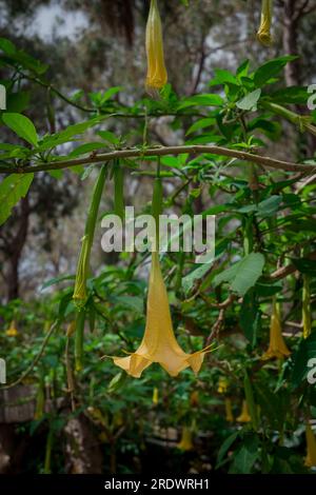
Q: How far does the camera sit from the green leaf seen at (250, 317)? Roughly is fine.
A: 1.5 meters
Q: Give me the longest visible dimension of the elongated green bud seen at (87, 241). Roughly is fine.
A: 0.2 meters
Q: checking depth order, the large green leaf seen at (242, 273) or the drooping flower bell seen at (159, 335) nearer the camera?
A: the drooping flower bell
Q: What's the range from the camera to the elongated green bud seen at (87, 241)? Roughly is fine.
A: 1.1 meters
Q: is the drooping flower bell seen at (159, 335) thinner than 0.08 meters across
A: no
